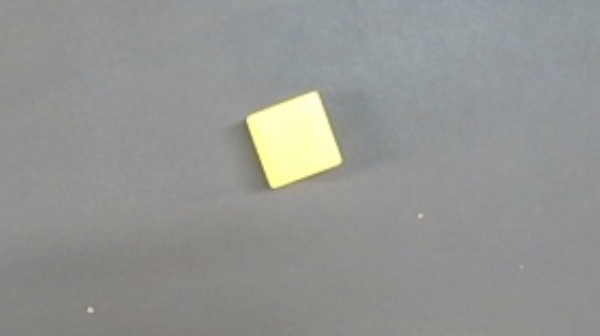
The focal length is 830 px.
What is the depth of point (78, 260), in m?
0.59
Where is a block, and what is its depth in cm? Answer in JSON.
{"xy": [294, 140], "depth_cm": 53.2}
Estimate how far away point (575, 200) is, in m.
0.58
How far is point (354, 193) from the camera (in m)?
0.58
